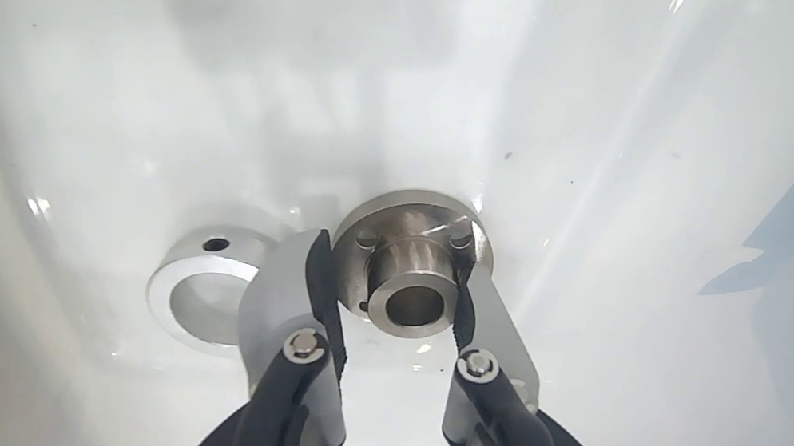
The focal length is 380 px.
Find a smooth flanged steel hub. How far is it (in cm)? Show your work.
Position in the image: (399, 250)
Opposite edges: (364, 317), (450, 199)
Apparent size = √((450 - 364)² + (317 - 199)²) = 146 px
Real size ≈ 4.6 cm
Depth = focal length · real size / apparent size = 380 · 4.6 / 146 = 12.0 cm
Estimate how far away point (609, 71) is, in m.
0.099
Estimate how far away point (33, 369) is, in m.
0.157
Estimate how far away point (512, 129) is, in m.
0.108
